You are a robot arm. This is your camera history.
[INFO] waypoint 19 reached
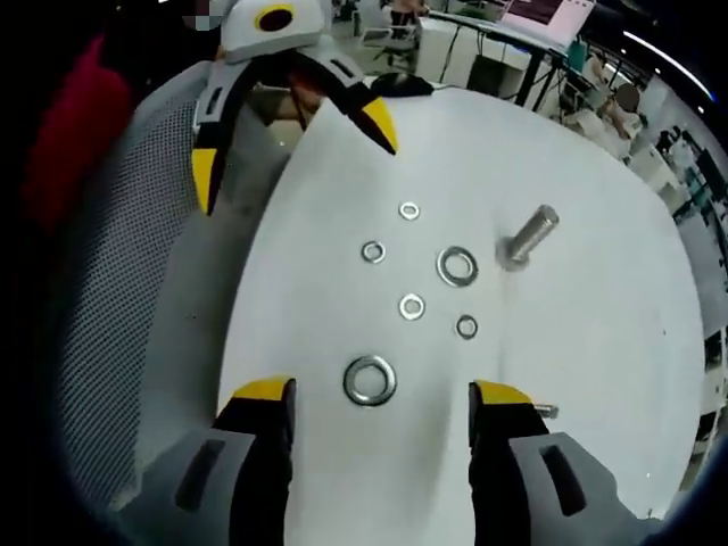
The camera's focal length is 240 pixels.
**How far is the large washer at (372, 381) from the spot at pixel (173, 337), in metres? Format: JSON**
{"result_m": 0.165}

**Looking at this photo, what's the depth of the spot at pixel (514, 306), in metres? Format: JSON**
{"result_m": 0.177}

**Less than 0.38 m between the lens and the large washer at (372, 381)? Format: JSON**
{"result": true}

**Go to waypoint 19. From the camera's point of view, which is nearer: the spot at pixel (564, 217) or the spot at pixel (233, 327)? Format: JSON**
{"result": "spot at pixel (233, 327)"}

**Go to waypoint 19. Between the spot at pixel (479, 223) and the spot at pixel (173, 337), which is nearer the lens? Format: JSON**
{"result": "spot at pixel (173, 337)"}

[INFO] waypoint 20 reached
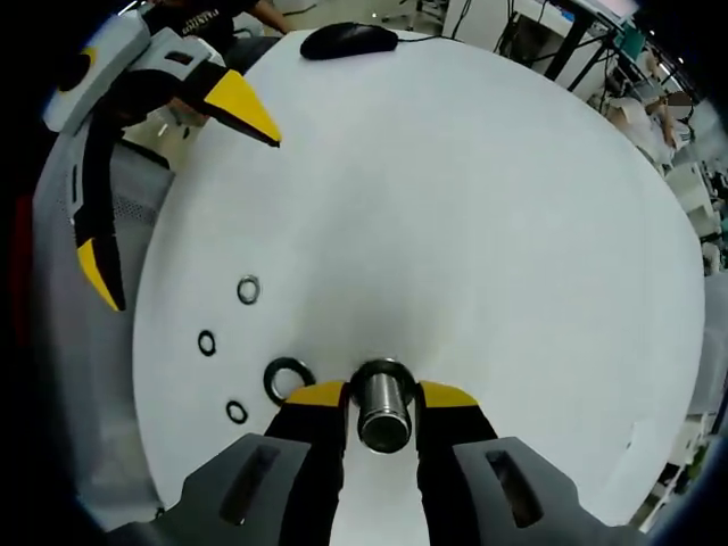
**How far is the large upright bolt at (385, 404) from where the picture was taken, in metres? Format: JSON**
{"result_m": 0.082}

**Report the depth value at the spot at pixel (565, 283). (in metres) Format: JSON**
{"result_m": 0.143}

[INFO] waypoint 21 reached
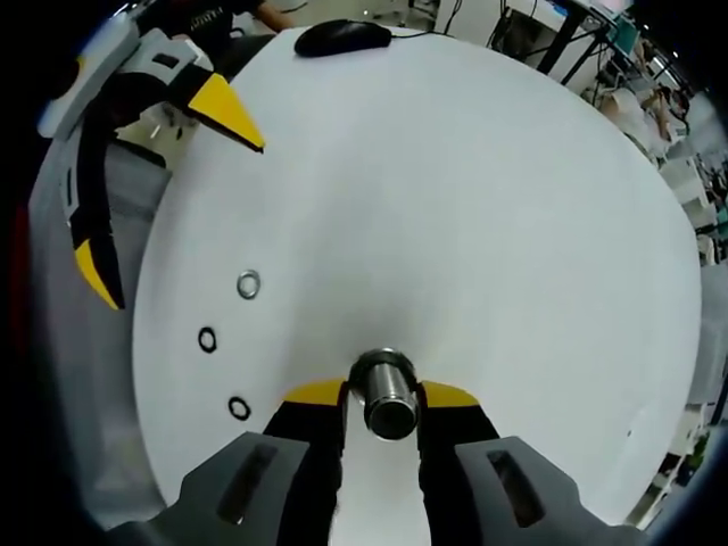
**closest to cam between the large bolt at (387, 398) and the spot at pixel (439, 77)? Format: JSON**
{"result": "large bolt at (387, 398)"}

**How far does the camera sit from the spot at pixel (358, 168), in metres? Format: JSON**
{"result_m": 0.157}

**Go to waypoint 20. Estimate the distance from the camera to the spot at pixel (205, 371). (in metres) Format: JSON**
{"result_m": 0.138}

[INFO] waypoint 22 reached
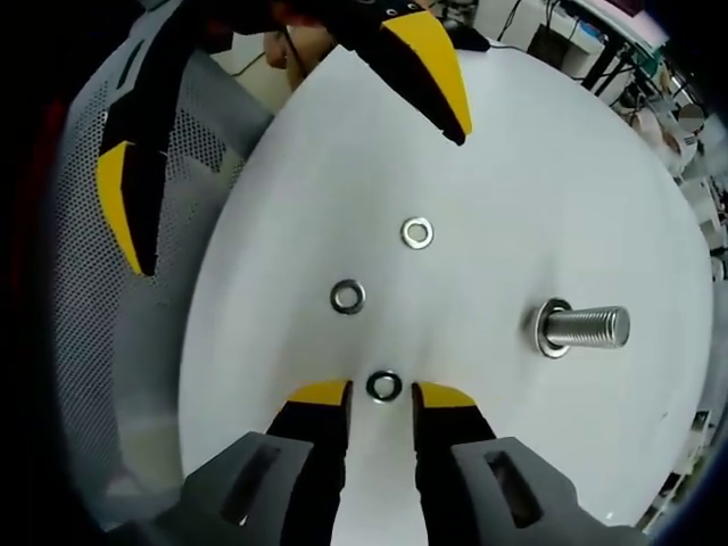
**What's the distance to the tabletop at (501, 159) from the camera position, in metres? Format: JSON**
{"result_m": 0.147}

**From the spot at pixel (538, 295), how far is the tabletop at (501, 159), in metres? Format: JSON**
{"result_m": 0.102}

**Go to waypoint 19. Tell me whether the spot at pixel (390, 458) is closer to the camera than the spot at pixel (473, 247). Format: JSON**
{"result": true}

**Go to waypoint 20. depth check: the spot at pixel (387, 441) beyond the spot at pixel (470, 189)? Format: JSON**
{"result": false}

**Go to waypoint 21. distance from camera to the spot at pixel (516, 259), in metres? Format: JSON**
{"result_m": 0.149}

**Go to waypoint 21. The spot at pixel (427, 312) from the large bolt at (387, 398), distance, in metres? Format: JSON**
{"result_m": 0.075}

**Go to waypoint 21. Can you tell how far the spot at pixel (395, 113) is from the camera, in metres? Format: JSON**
{"result_m": 0.165}

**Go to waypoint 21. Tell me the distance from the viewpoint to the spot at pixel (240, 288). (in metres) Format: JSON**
{"result_m": 0.146}

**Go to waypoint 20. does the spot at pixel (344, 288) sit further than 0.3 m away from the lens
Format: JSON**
{"result": false}

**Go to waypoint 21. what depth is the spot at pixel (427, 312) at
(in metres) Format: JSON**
{"result_m": 0.144}

